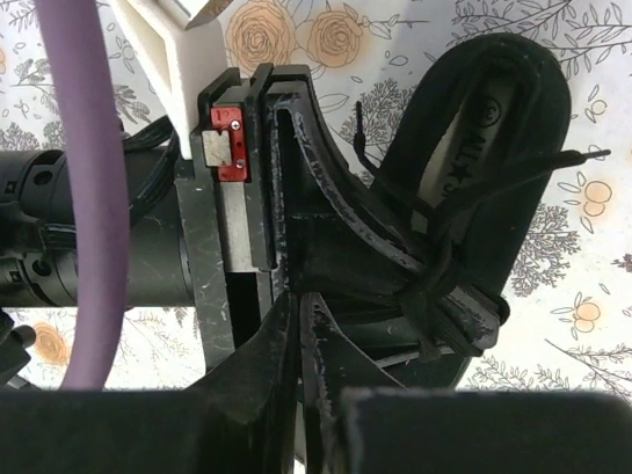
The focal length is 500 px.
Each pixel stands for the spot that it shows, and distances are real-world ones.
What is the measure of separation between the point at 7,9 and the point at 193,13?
0.880ft

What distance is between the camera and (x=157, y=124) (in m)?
0.160

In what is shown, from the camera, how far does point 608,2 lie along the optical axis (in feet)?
0.670

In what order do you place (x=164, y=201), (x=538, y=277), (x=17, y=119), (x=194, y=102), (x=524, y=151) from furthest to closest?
(x=17, y=119), (x=538, y=277), (x=524, y=151), (x=164, y=201), (x=194, y=102)

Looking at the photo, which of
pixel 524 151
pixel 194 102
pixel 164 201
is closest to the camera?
pixel 194 102

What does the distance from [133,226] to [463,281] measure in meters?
0.117

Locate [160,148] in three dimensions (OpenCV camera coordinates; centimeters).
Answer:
(-5.0, -2.8, 15.8)

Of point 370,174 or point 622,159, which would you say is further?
point 370,174

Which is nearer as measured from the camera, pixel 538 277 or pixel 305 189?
pixel 305 189

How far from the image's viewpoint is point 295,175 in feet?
0.476

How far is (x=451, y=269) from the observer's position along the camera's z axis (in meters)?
0.182

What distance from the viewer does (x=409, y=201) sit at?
19.7 cm

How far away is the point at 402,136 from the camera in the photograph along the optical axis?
0.682 feet

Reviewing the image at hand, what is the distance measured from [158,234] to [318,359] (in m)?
0.077

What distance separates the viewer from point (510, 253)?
0.711ft

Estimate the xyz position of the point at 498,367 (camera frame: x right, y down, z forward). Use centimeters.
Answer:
(9.8, 7.1, 27.3)

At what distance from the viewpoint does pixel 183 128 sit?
124 mm

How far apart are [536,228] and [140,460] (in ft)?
0.795

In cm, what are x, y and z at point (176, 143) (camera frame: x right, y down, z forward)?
(-3.9, -2.6, 14.0)

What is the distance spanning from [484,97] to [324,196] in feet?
0.228

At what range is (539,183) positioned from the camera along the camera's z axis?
8.07 inches

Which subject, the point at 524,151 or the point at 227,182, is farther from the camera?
the point at 524,151

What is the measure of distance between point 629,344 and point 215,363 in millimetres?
204
